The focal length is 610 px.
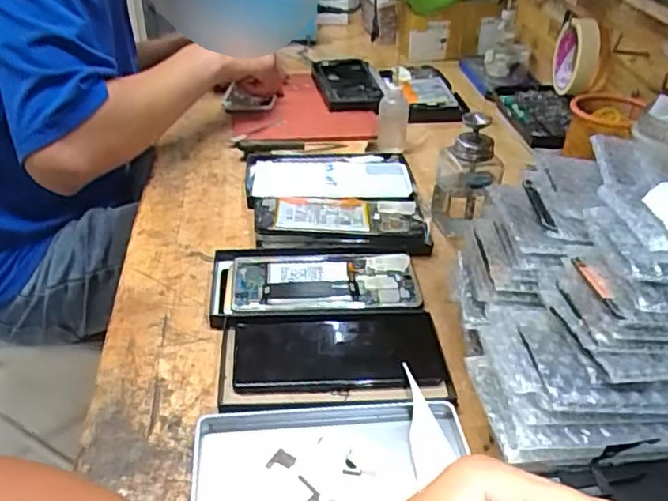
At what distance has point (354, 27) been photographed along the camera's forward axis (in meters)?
1.167

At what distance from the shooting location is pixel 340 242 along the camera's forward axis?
1.921 feet

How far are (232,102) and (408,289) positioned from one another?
46.8cm

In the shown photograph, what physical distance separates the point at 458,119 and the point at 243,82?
301mm

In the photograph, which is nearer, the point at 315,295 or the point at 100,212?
the point at 315,295

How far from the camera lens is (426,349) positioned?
48.6 centimetres

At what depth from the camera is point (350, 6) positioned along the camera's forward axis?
113.0 centimetres

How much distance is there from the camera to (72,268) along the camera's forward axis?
0.744 meters

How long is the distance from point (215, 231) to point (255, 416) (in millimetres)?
257

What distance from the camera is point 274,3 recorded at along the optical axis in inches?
43.58

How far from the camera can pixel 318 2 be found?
108.8 centimetres

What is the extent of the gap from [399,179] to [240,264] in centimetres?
22.0

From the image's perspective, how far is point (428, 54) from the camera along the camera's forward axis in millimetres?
1096

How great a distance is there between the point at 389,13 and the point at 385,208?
555 millimetres

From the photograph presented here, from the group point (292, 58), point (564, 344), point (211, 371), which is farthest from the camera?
point (292, 58)

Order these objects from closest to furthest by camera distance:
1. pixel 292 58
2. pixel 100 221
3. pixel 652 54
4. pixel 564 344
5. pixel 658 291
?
pixel 658 291 < pixel 564 344 < pixel 652 54 < pixel 100 221 < pixel 292 58

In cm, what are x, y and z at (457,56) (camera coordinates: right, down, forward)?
(21.7, -34.0, 110.4)

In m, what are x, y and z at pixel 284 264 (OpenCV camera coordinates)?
(-0.044, 0.013, 0.550)

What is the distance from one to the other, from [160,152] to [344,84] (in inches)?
12.72

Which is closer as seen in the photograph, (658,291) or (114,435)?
(658,291)

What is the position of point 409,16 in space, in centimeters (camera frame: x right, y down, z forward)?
(12.5, -38.9, 104.6)

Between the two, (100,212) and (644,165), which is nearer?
(644,165)

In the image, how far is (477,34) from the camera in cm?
104.3
